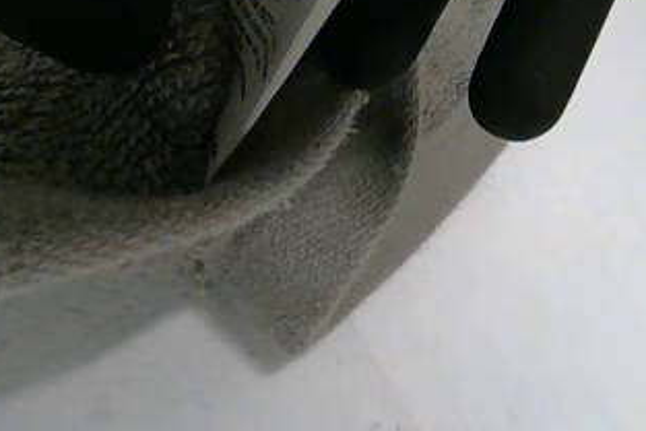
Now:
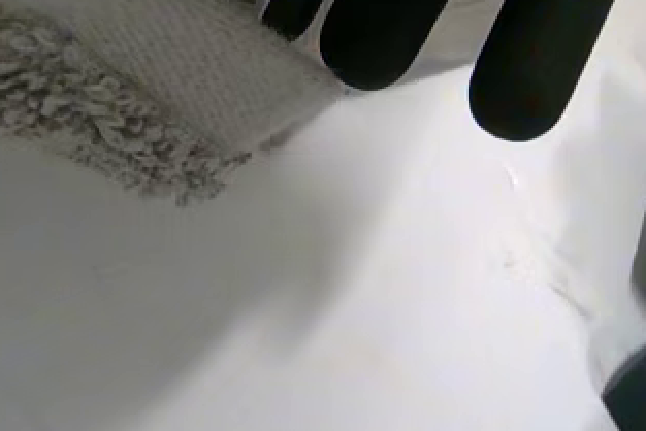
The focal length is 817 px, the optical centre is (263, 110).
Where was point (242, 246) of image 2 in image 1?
[600, 390]
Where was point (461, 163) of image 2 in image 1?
out of view
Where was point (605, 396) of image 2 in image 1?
out of view
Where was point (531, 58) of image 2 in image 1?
on the gripper
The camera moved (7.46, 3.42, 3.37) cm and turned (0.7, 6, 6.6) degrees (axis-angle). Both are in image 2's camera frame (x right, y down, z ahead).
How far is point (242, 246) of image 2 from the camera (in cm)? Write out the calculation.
In image 1: (600, 390)
Lens distortion: small
With the camera's turn undone = (600, 390) rotated by (-0.7, -6, -6.6) degrees = (534, 356)
Parallax in x = 534 - 242 = 292 px
Pixels from centre = 534 - 263 = 271 px
Depth = (focal length · move right - pixels from centre · move ahead) / parallax = (817 · 7.46 - 271 · 3.37) / 292 = (6094.82 - 913.27) / 292 = 5181.55 / 292 = 17.7 cm
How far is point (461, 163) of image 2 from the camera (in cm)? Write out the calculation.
In image 1: out of view, so can't triangulate
Depth by eye ≈ 24.7 cm
